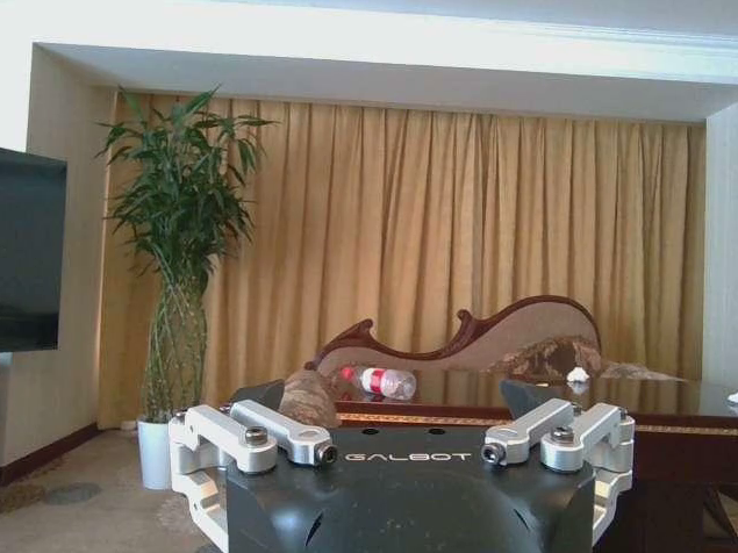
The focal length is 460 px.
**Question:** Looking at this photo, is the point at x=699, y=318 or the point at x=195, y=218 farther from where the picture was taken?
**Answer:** Farther: the point at x=699, y=318

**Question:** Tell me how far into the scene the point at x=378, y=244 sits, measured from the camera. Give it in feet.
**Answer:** The depth is 10 feet.

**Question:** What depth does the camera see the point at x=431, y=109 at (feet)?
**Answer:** About 11 feet from the camera.

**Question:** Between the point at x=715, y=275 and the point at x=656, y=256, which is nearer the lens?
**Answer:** The point at x=715, y=275 is closer to the camera.

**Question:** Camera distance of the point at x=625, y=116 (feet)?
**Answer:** About 10 feet.

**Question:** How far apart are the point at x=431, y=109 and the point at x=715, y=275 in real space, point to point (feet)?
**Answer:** Approximately 7 feet.

